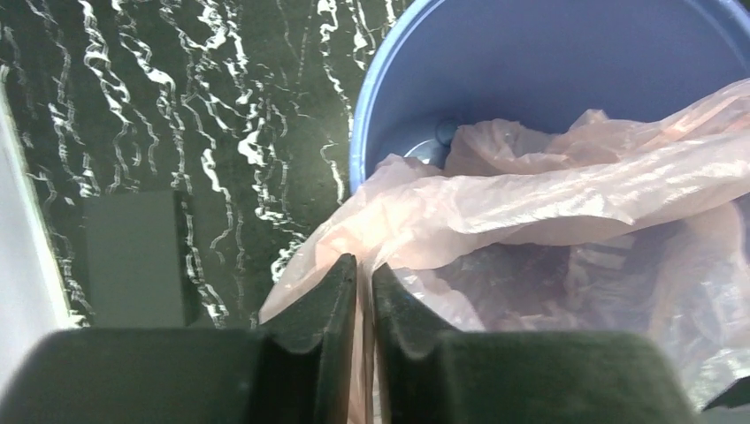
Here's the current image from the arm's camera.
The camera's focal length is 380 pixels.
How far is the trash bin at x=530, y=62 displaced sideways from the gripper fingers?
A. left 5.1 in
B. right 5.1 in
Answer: B
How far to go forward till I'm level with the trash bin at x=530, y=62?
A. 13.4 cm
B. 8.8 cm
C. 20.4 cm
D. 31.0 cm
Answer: C
